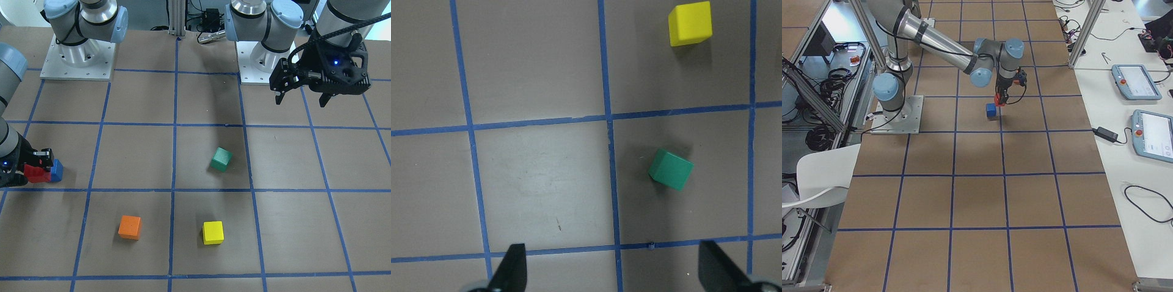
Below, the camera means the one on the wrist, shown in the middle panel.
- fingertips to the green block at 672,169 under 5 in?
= No.
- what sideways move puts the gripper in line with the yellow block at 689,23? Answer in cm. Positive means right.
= 13.4
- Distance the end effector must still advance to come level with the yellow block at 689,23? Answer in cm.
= 28.0
